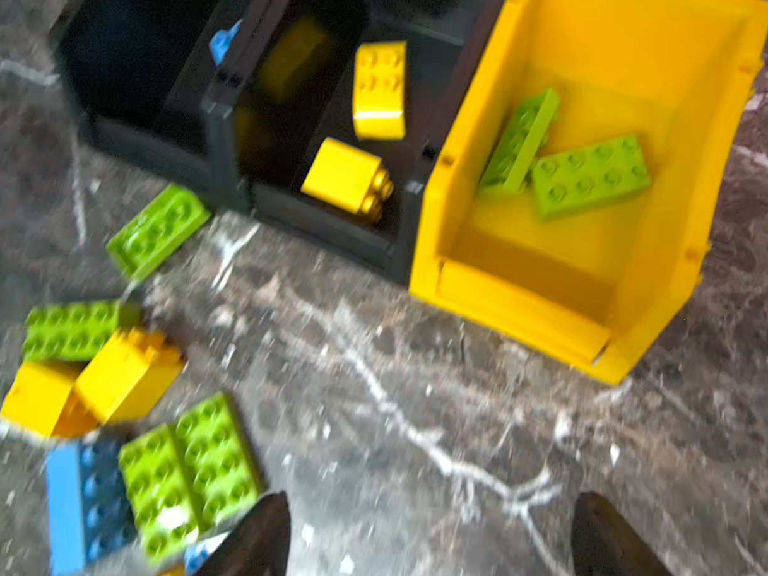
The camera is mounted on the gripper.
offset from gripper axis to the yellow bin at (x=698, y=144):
5.2 inches to the right / 1.9 inches up.
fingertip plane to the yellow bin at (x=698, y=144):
5.7 inches.
